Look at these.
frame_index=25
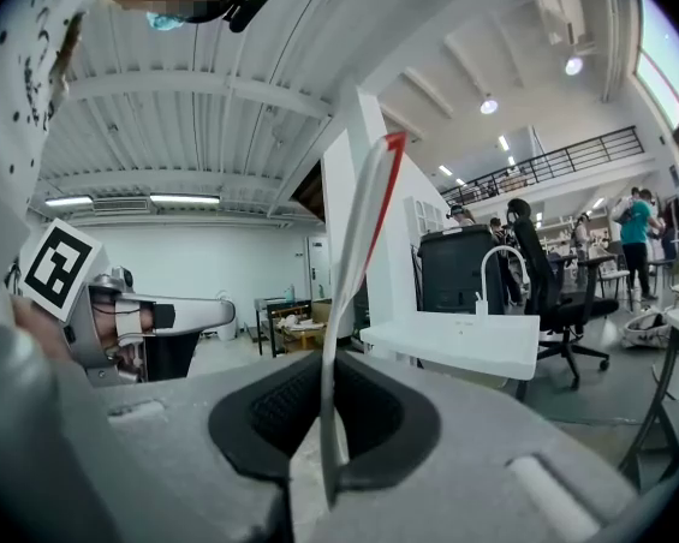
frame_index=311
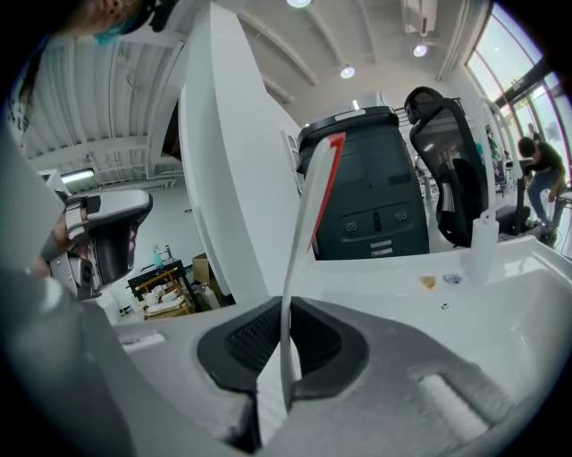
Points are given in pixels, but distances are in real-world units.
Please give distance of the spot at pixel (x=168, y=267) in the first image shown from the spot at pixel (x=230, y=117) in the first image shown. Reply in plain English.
Measured point to point, the spot at pixel (x=168, y=267) in the first image shown and the spot at pixel (x=230, y=117) in the first image shown are 3.42 m apart.
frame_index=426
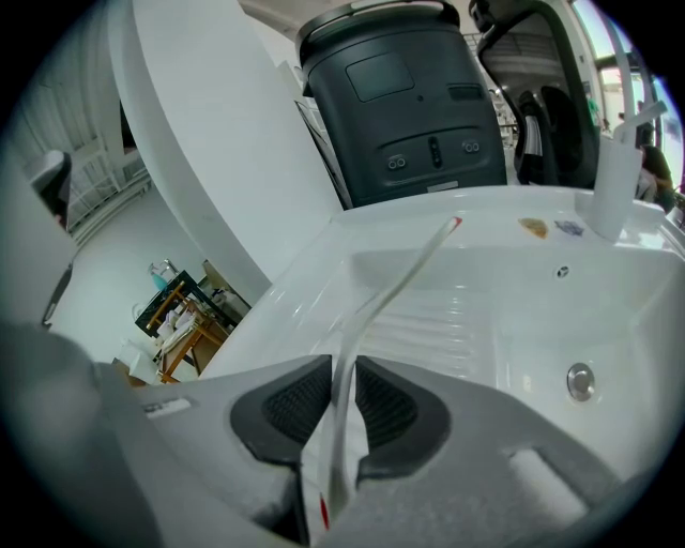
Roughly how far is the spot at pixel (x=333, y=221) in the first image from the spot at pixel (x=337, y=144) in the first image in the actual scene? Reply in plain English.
Straight-line distance, the spot at pixel (x=333, y=221) in the first image to the spot at pixel (x=337, y=144) in the first image: 1.05 m.
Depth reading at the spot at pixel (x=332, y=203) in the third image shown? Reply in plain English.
Measured from the camera, the spot at pixel (x=332, y=203) in the third image shown is 0.32 m away.
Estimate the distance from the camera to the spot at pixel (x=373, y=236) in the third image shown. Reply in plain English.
The z-distance from the camera to the spot at pixel (x=373, y=236) in the third image shown is 0.23 m.
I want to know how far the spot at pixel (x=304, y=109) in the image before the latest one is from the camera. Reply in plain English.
The distance between the lens and the spot at pixel (x=304, y=109) in the image before the latest one is 4.55 m.
